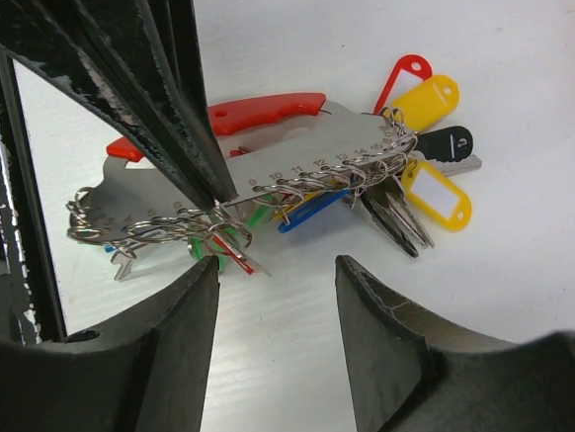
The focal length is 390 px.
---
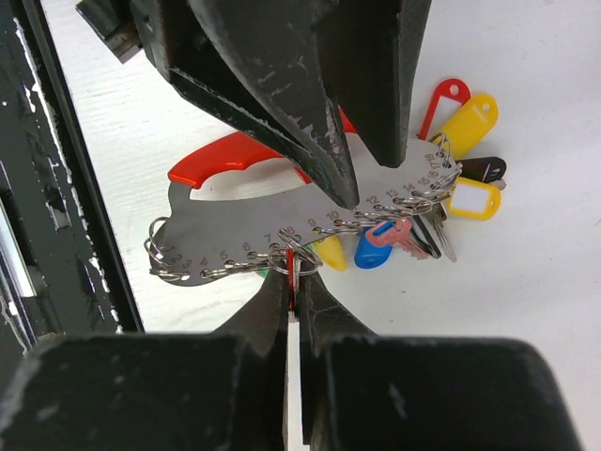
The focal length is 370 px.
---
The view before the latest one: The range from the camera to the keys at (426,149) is 8.2 inches.
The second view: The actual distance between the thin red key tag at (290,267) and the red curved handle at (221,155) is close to 3.2 inches.
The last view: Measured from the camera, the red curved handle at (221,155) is 7.3 inches away.
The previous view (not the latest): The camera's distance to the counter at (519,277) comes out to 8.1 inches.
